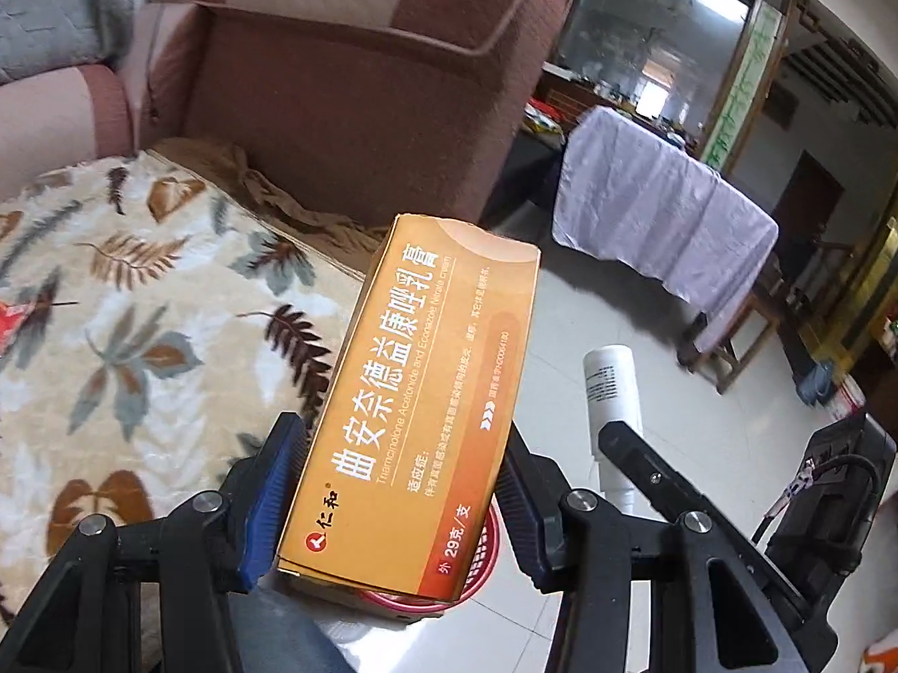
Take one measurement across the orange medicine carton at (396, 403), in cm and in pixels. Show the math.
Physical size ~ 4.6 cm
Edges: (332, 383), (506, 438)
Size in pixels = sqrt((506 - 332)**2 + (438 - 383)**2) = 182 px
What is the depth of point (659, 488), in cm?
14.2
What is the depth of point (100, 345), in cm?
36.0
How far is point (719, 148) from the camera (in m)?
2.003
